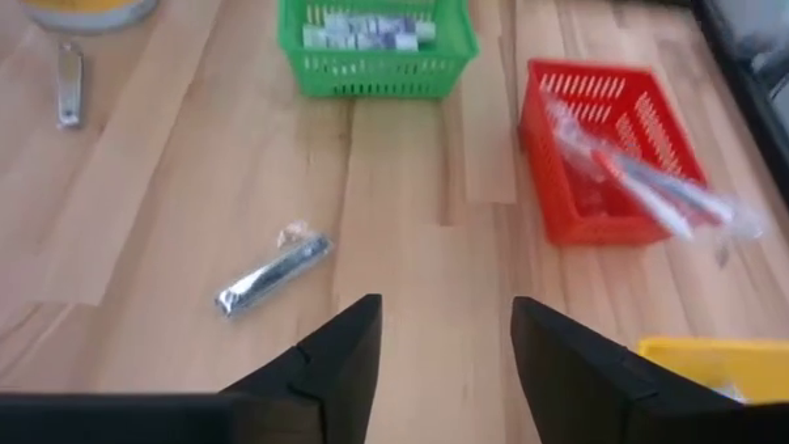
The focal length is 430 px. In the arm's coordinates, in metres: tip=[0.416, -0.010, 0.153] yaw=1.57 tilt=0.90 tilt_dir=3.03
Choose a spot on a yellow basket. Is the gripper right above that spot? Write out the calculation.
Yellow basket: at (777, 372)
Where the gripper would land: (397, 410)
Error right in the picture ≈ 0.233 m
Error up in the picture ≈ 0.021 m
Picture right, in the arm's axes = (cos(yaw), sin(yaw)) = (cos(1.57), sin(1.57)) = (0.001, 1.000)
Picture up, in the arm's axes = (-sin(yaw), cos(yaw)) = (-1.000, 0.001)
Move = error right · picture right + error up · picture up = 0.233 · (0.001, 1.000) + 0.021 · (-1.000, 0.001) = (-0.021, 0.233) m
Target = tip + move = (0.416, -0.010) + (-0.021, 0.233) = (0.395, 0.223) m
Length of the move = √((-0.021)² + 0.233²) = 0.234 m
Lined up (within 0.02 m)? 0.234 ≥ 0.02, so no
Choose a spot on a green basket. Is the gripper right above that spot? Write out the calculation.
Green basket: at (399, 74)
Where the gripper would land: (397, 410)
Error right in the picture ≈ -0.008 m
Error up in the picture ≈ 0.247 m
Picture right, in the arm's axes = (cos(yaw), sin(yaw)) = (cos(1.57), sin(1.57)) = (0.001, 1.000)
Picture up, in the arm's axes = (-sin(yaw), cos(yaw)) = (-1.000, 0.001)
Move = error right · picture right + error up · picture up = -0.008 · (0.001, 1.000) + 0.247 · (-1.000, 0.001) = (-0.247, -0.008) m
Target = tip + move = (0.416, -0.010) + (-0.247, -0.008) = (0.169, -0.018) m
Length of the move = √((-0.247)² + (-0.008)²) = 0.247 m
Lined up (within 0.02 m)? 0.247 ≥ 0.02, so no
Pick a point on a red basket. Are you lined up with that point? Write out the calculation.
Red basket: at (611, 96)
Where the gripper would land: (397, 410)
Error right in the picture ≈ 0.177 m
Error up in the picture ≈ 0.251 m
Picture right, in the arm's axes = (cos(yaw), sin(yaw)) = (cos(1.57), sin(1.57)) = (0.001, 1.000)
Picture up, in the arm's axes = (-sin(yaw), cos(yaw)) = (-1.000, 0.001)
Move = error right · picture right + error up · picture up = 0.177 · (0.001, 1.000) + 0.251 · (-1.000, 0.001) = (-0.251, 0.177) m
Target = tip + move = (0.416, -0.010) + (-0.251, 0.177) = (0.165, 0.167) m
Length of the move = √((-0.251)² + 0.177²) = 0.307 m
Lined up (within 0.02 m)? 0.307 ≥ 0.02, so no
